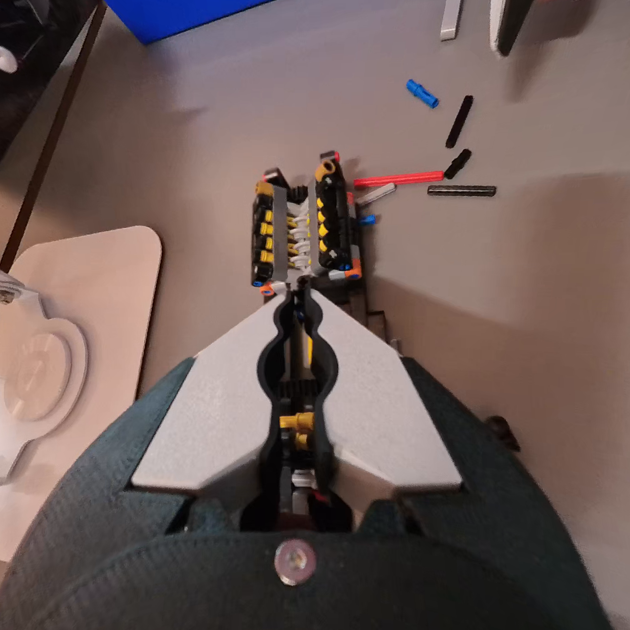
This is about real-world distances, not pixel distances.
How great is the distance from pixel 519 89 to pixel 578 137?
0.139 ft

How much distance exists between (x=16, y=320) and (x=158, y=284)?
0.134 metres

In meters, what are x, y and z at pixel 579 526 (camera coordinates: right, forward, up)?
(0.096, 0.126, -0.078)

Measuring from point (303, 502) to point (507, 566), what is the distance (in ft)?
0.339

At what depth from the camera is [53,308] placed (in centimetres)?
24.8

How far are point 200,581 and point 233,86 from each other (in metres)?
0.310

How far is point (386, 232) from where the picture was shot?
0.186m

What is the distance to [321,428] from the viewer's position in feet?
0.239

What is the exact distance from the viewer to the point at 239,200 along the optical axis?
226mm

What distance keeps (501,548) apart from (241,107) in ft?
0.950

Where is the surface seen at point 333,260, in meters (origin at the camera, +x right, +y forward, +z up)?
(0.007, 0.155, 0.025)

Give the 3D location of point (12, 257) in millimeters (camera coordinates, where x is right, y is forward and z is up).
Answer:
(-276, 292, 52)

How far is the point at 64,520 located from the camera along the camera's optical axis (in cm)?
5.4

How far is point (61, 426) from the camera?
0.690ft

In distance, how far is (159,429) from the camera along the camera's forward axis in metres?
0.071

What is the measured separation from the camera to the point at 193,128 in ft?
0.867

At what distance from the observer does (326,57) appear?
0.792ft

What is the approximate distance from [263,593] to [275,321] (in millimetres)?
76
